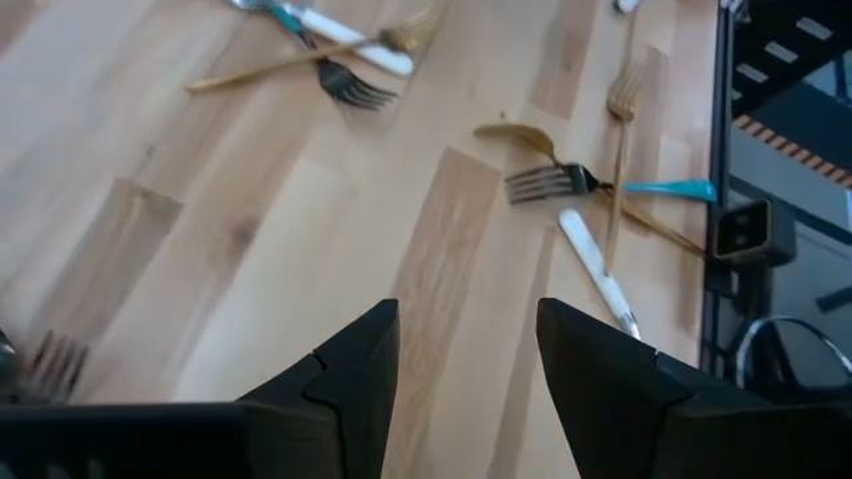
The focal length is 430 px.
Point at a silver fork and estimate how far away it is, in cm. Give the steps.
Pixel: (51, 374)
Opposite edges: (29, 363), (75, 386)
Size in pixels = √((75 − 29)² + (386 − 363)²) = 51 px
Real size ≈ 2.4 cm
Depth = focal length × real size ÷ size in pixels = 430 × 2.4 ÷ 51 = 20.2 cm
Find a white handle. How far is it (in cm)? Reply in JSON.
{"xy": [392, 60], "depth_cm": 32.0}
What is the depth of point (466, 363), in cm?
26.7
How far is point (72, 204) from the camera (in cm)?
23.5
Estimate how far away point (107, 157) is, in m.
0.25
